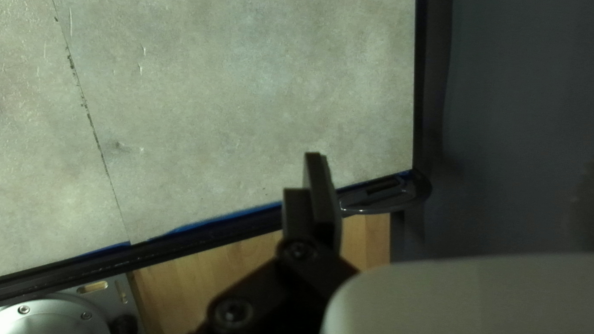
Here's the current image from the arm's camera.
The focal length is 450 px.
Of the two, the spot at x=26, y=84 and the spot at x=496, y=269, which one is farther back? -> the spot at x=26, y=84
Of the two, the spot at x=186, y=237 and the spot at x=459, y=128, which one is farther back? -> the spot at x=459, y=128
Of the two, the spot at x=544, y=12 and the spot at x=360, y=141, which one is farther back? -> the spot at x=360, y=141
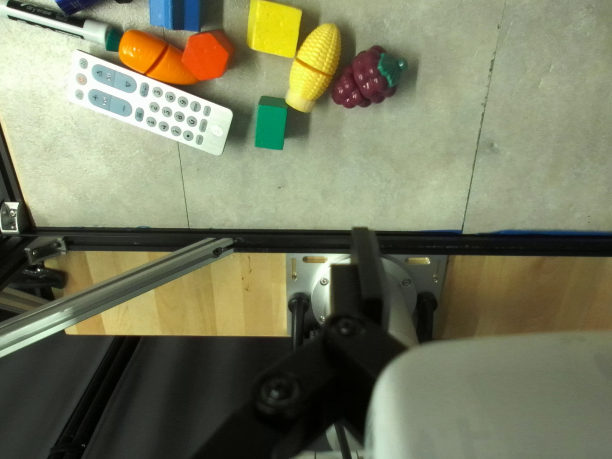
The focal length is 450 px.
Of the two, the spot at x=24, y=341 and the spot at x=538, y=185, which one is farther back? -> the spot at x=538, y=185
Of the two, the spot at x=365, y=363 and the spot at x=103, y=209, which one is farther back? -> the spot at x=103, y=209
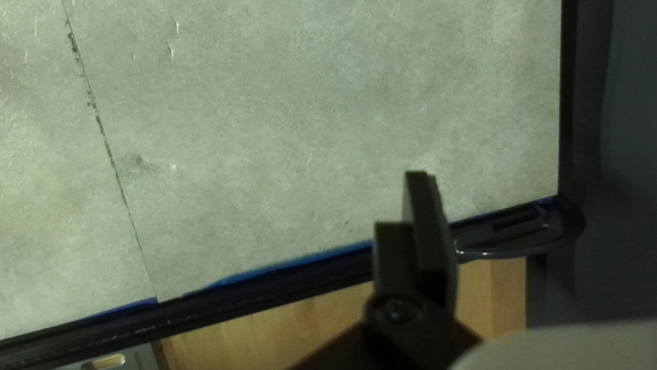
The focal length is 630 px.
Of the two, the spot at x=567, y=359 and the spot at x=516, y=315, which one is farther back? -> the spot at x=516, y=315
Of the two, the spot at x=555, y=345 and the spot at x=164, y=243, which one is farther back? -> the spot at x=164, y=243
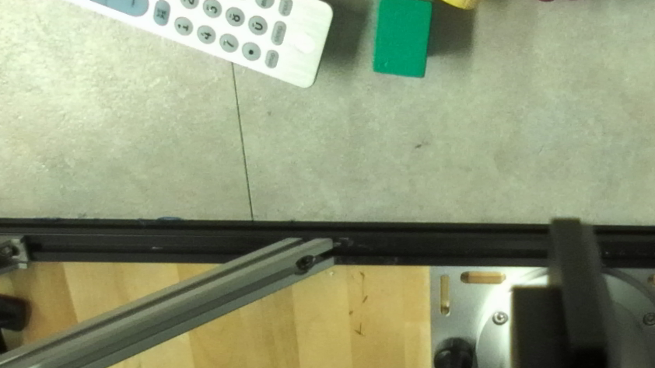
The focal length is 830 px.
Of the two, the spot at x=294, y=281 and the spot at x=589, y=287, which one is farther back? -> the spot at x=294, y=281
